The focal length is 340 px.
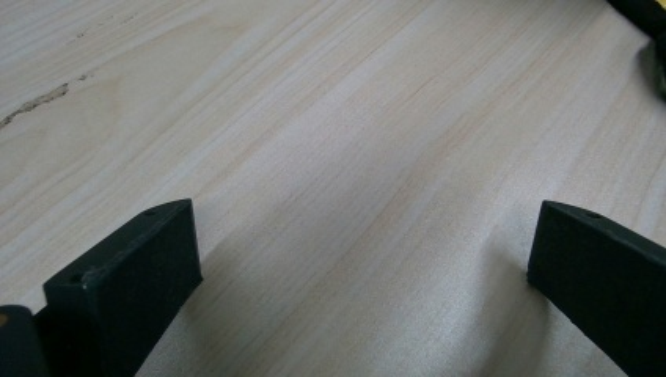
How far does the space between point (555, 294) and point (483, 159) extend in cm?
5.0

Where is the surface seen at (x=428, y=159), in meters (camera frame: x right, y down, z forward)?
(0.032, -0.010, 0.116)

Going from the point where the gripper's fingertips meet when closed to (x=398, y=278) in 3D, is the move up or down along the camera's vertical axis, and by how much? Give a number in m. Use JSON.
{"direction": "down", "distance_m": 0.018}

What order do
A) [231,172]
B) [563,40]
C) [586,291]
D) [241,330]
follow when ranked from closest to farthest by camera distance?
1. [586,291]
2. [241,330]
3. [231,172]
4. [563,40]

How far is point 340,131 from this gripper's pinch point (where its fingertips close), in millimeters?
30

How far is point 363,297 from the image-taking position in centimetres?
9.6

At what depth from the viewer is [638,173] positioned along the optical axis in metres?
0.11

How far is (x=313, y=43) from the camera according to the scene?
141mm

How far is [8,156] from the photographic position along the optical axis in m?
0.12

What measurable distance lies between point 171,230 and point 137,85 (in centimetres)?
8.7

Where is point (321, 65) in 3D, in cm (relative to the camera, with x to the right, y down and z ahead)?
(-0.5, -4.9, 13.5)

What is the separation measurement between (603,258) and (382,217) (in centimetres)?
5.5

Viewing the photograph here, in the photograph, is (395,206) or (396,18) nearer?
(395,206)

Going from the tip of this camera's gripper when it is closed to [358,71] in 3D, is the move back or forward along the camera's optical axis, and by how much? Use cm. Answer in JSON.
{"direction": "forward", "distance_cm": 2.0}

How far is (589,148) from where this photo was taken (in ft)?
0.39

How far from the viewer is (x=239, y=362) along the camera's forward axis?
0.292ft

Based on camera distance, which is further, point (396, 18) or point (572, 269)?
point (396, 18)

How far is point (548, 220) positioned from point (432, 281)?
3.4 centimetres

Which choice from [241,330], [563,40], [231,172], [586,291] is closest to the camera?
[586,291]

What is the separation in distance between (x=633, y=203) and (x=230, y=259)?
0.13 metres

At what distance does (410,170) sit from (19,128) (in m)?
0.14

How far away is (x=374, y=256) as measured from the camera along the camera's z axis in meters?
0.10

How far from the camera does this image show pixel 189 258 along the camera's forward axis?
80mm

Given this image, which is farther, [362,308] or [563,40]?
[563,40]

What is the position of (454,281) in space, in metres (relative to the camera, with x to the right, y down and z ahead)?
(0.035, 0.027, 0.098)

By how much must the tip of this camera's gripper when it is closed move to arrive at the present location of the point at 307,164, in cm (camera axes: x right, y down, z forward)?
(-1.8, -1.6, 0.2)

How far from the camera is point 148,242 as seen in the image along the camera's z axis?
6.5cm
